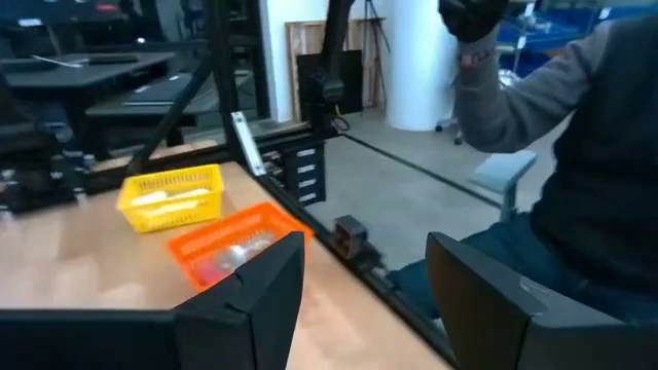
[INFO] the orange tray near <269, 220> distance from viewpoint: 50.2 cm
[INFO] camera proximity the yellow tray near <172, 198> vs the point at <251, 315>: The point at <251, 315>
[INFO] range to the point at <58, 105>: 104.1 cm
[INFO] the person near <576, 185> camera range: 58.8 cm
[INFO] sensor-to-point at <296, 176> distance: 84.2 cm
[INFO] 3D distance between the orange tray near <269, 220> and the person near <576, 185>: 53.9 cm
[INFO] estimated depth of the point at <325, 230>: 52.2 cm
